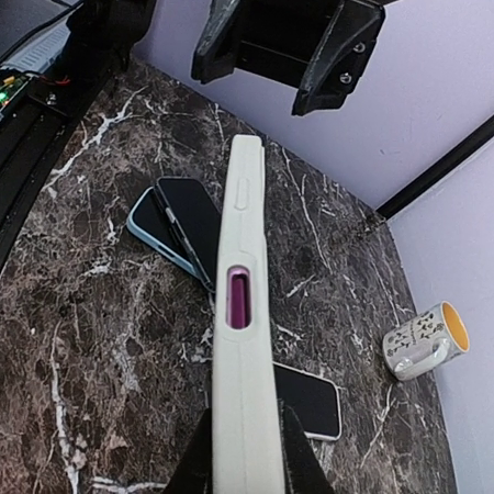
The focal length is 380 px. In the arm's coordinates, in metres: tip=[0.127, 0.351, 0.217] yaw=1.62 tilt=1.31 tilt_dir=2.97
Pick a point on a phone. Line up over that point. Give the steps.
Phone: at (192, 213)
Where the gripper would land: (62, 466)
Gap right in the picture ≈ 0.065 m
Gap up in the picture ≈ 0.282 m
Picture right, in the arm's axes = (cos(yaw), sin(yaw)) = (cos(1.62), sin(1.62)) = (-0.049, 0.999)
Picture up, in the arm's axes = (-sin(yaw), cos(yaw)) = (-0.999, -0.049)
Move = gap right × picture right + gap up × picture up = 0.065 × (-0.049, 0.999) + 0.282 × (-0.999, -0.049) = (-0.285, 0.051) m
New position = tip + move = (0.127, 0.351) + (-0.285, 0.051) = (-0.158, 0.402) m
Length of the move = √((-0.285)² + 0.051²) = 0.290 m
Lined up already (within 0.02 m)? 0.290 ≥ 0.02, so no
